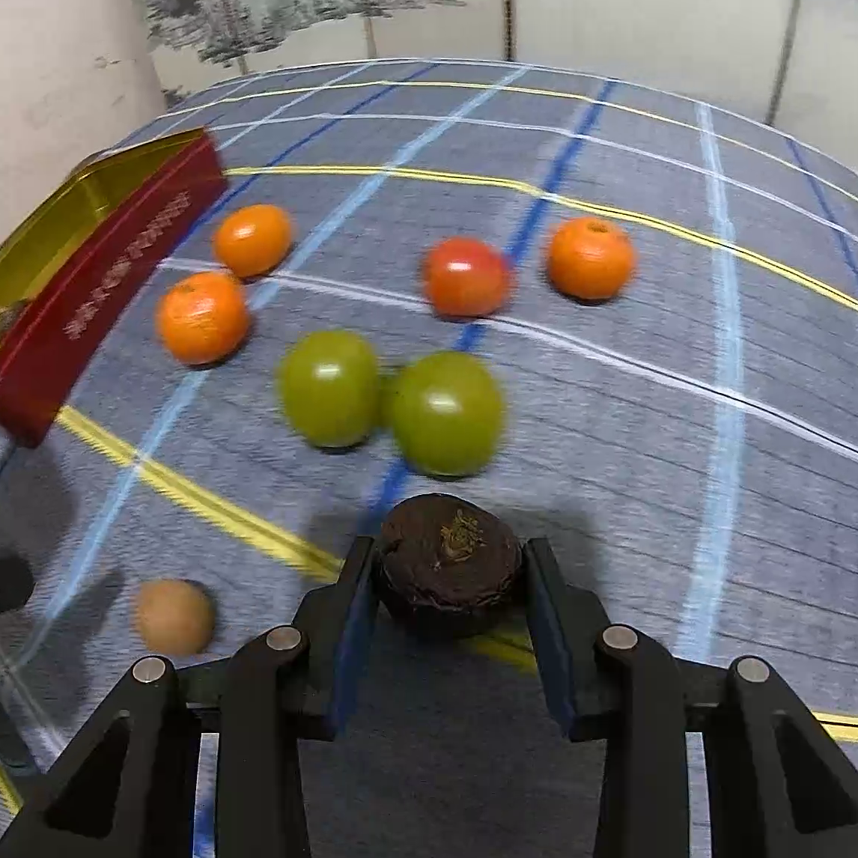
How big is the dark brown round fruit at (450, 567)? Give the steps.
Actual size: about 3.5 cm
Endpoints: (377, 562), (523, 573)
Apparent size = sqrt((523 - 377)^2 + (573 - 562)^2) = 146 px
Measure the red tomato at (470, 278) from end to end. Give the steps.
Actual size: about 3.4 cm
Endpoints: (421, 278), (512, 278)
Apparent size = 512 - 421 = 91 px
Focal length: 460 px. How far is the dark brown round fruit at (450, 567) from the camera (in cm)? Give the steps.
Distance from the camera = focal length * actual size / apparent size = 460 * 3.5 / 146 = 11.0 cm
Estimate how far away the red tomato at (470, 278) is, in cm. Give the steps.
Distance from the camera = focal length * actual size / apparent size = 460 * 3.4 / 91 = 17.2 cm
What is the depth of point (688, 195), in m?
0.23
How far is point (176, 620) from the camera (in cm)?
10.3
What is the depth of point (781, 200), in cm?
23.9
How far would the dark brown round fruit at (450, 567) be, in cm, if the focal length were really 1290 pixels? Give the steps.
Distance from the camera = focal length * actual size / apparent size = 1290 * 3.5 / 146 = 30.9 cm
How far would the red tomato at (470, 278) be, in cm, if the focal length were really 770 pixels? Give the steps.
Distance from the camera = focal length * actual size / apparent size = 770 * 3.4 / 91 = 28.8 cm
